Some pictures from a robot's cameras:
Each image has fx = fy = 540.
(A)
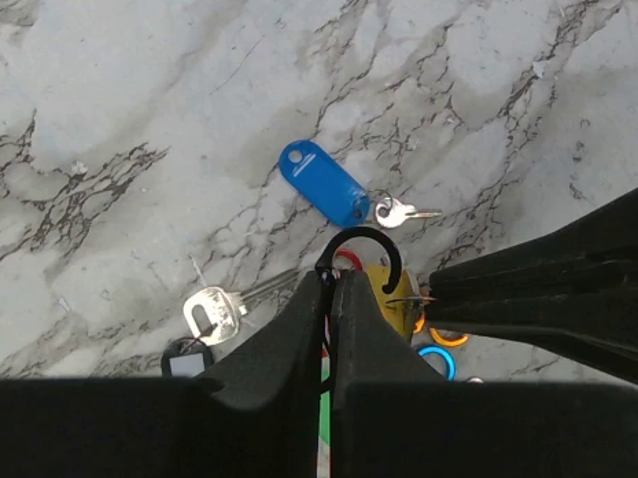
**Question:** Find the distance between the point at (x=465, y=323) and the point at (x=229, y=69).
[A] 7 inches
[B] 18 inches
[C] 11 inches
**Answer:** [A] 7 inches

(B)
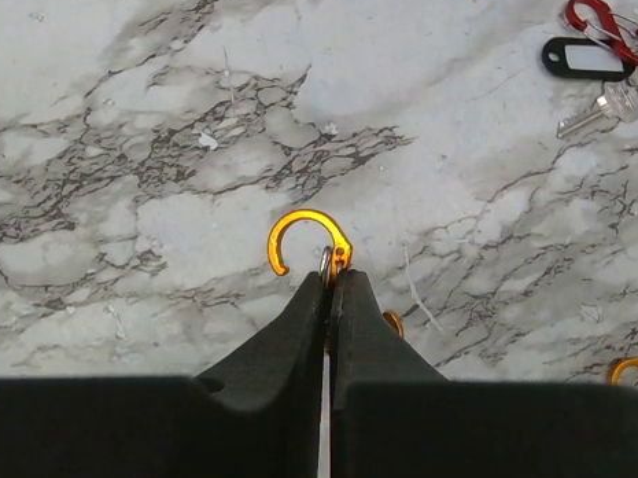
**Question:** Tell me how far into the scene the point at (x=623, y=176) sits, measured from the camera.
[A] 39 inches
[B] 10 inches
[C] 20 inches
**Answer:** [B] 10 inches

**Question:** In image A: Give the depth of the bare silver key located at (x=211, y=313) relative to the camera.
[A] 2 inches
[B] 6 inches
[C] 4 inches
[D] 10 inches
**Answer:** [D] 10 inches

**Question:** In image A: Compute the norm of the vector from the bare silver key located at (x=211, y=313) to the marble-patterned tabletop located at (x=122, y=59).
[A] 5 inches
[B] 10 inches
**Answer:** [A] 5 inches

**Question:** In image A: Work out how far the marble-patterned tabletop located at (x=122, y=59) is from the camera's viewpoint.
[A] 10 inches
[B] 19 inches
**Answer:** [A] 10 inches

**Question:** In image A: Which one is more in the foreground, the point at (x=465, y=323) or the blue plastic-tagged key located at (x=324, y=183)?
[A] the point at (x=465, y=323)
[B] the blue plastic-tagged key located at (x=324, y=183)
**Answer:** [A] the point at (x=465, y=323)

